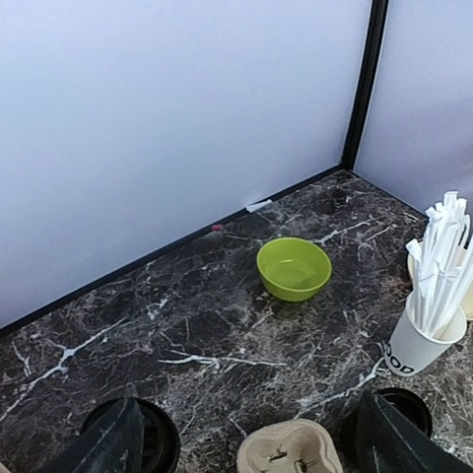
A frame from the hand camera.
The off-center distance of the marble at (185,334) from the gripper centerline is 8.3cm left.
The fingertips would come level with the marble at (185,334) after a forward move of 29.9cm.
